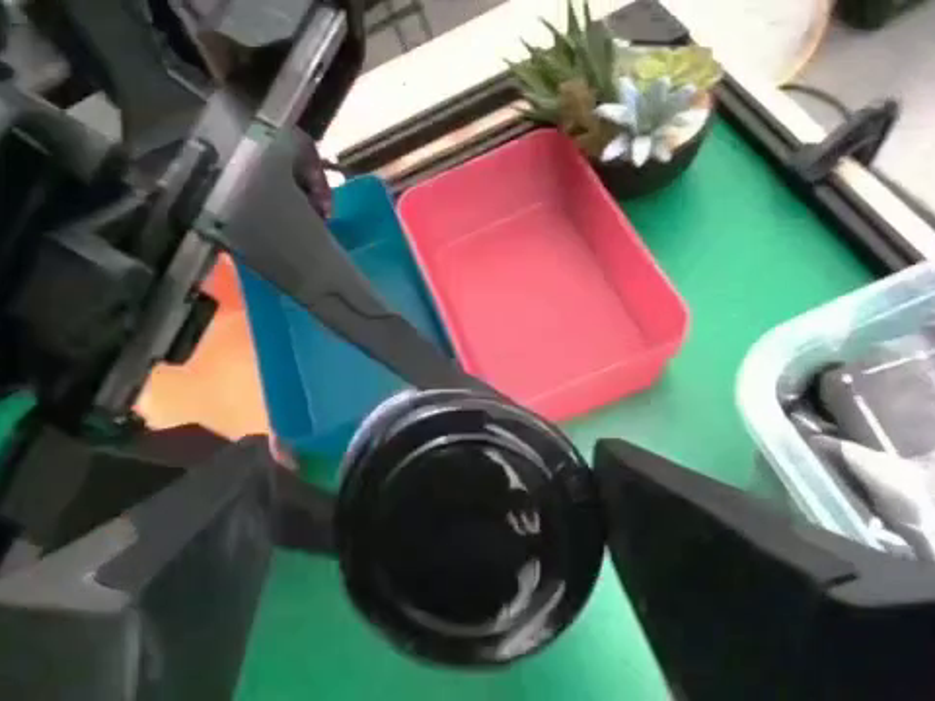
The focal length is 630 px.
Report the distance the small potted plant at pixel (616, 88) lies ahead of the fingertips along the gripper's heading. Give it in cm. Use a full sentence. To be level with the small potted plant at pixel (616, 88), the gripper must still advance 34 centimetres.
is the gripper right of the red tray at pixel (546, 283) no
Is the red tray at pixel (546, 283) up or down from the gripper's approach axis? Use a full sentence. In the gripper frame, pointing straight at the red tray at pixel (546, 283) requires the gripper to move down.
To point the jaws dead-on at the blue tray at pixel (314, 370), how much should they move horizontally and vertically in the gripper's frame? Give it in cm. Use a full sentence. The alignment correction needed for the blue tray at pixel (314, 370) in the gripper frame is 6 centimetres to the left and 13 centimetres down.
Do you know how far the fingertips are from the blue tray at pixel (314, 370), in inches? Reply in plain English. Straight-line range from the fingertips to the blue tray at pixel (314, 370): 15 inches.
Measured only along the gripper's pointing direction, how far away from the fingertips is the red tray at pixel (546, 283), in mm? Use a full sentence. For the fingertips to be even with the red tray at pixel (546, 283), the arm must advance 354 millimetres.
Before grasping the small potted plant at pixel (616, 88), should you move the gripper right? yes
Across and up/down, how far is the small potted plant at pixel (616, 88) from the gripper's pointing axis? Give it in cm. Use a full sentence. To center the small potted plant at pixel (616, 88) on the tool axis, the gripper moves 14 centimetres to the right and 7 centimetres up.
